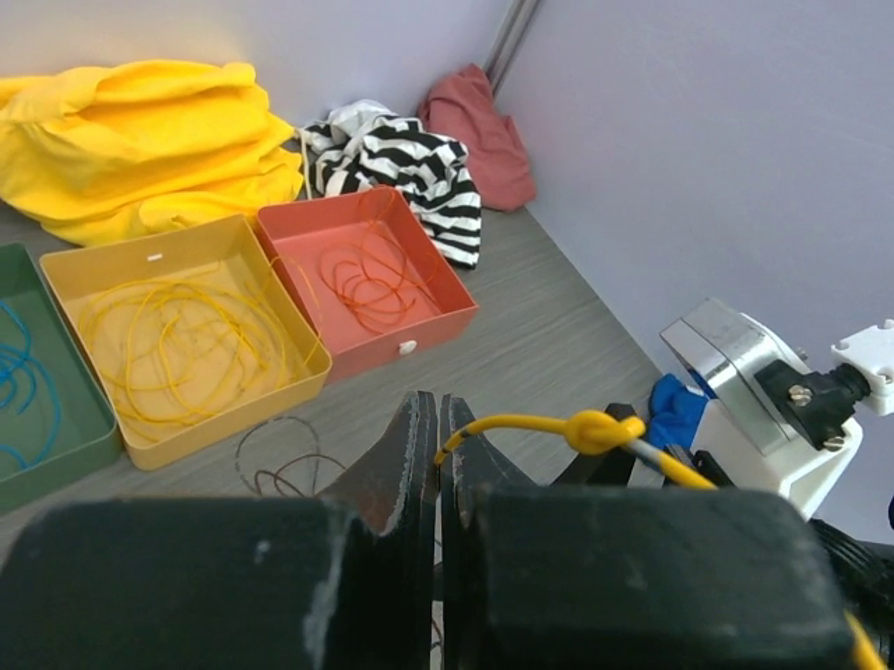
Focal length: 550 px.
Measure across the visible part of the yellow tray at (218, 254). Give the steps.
Real span ≈ 20.3 cm
Edge pixels: (150, 236), (240, 428)
Span in the image = √((240 − 150)² + (428 − 236)²) = 212 px
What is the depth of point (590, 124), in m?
0.78
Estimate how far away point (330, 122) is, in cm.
73.6
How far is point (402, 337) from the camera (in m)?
0.57
